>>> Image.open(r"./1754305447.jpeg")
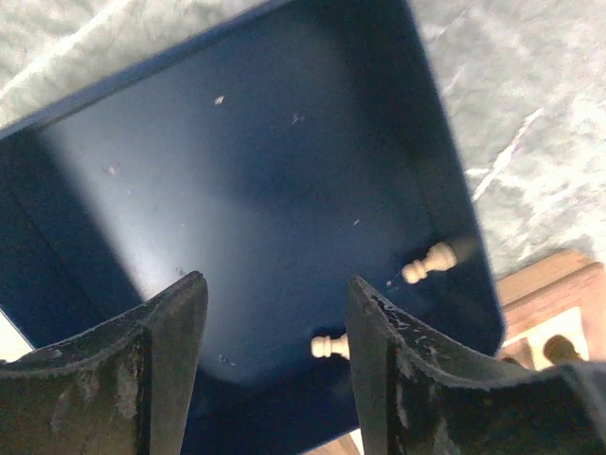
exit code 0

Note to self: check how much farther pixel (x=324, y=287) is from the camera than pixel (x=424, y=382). Something like 17.1 cm.
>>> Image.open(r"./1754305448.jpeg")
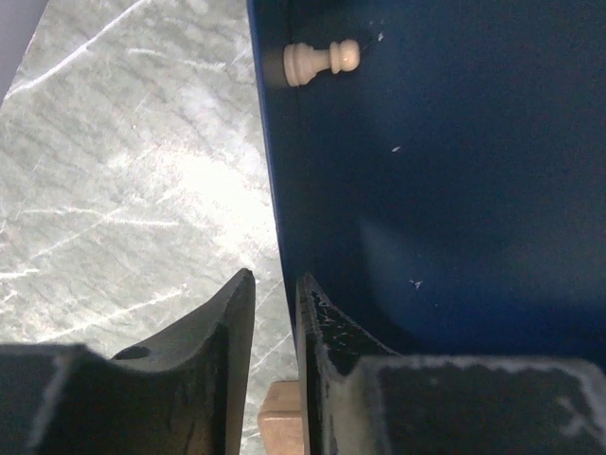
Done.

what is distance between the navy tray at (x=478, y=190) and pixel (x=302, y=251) Approximately 7.7 cm.
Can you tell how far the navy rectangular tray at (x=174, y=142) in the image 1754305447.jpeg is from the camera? Maybe 19.4 cm.
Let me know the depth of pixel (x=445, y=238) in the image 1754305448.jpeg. It's about 17.9 cm away.
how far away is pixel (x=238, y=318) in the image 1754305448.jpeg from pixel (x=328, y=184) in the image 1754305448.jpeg I get 9.2 cm.
